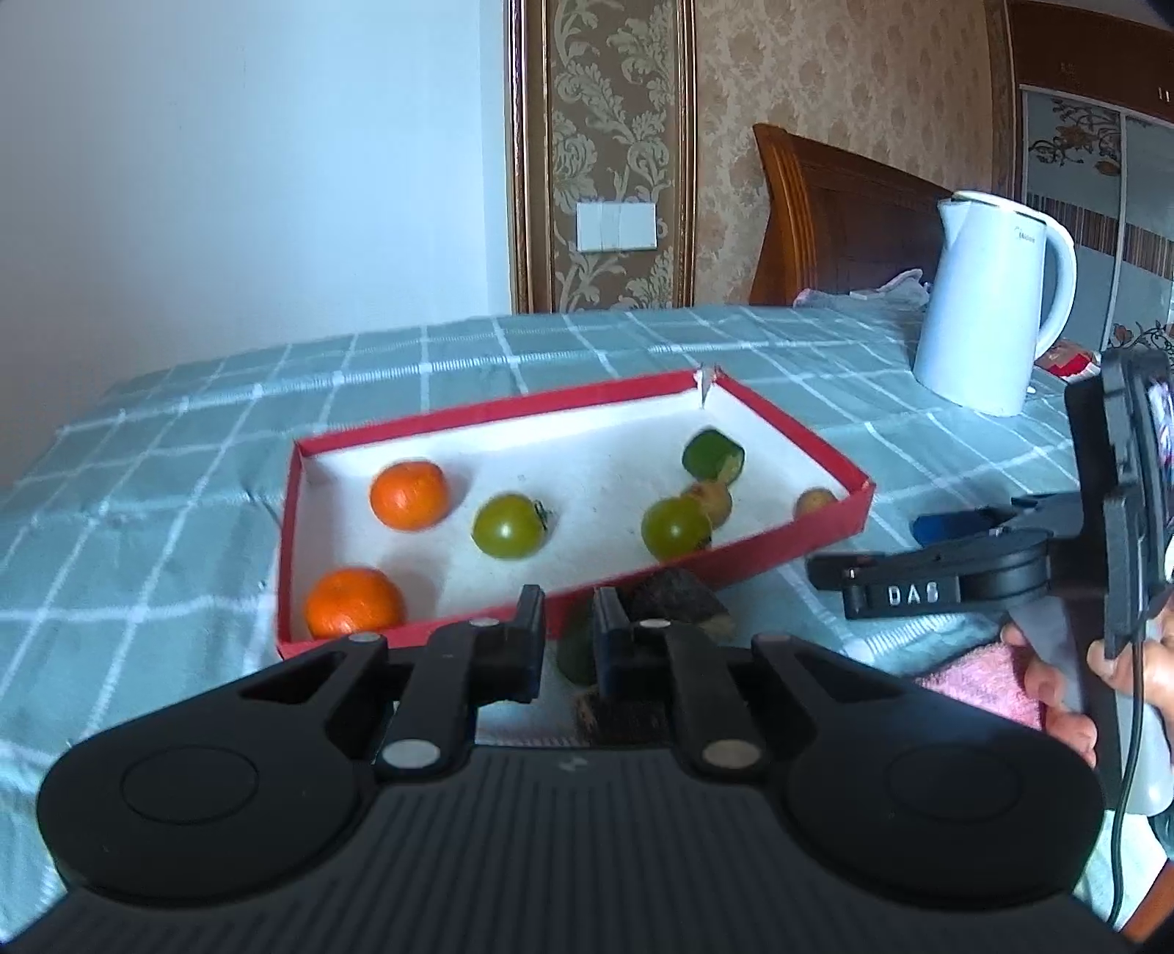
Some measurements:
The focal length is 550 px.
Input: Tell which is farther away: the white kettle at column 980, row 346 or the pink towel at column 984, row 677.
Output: the white kettle
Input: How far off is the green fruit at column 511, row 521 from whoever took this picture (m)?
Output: 0.27 m
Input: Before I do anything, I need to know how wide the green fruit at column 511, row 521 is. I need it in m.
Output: 0.04 m
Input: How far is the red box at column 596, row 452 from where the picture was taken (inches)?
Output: 15 in
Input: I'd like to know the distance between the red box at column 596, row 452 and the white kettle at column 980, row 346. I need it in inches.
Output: 17 in
